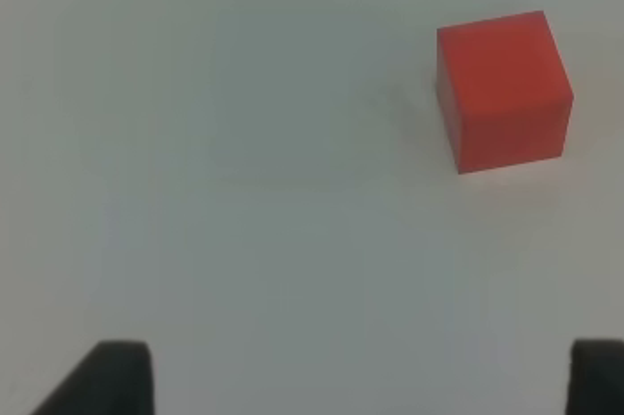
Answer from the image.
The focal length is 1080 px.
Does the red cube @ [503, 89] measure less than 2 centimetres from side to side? no
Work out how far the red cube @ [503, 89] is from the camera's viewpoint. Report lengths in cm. about 36.3 centimetres
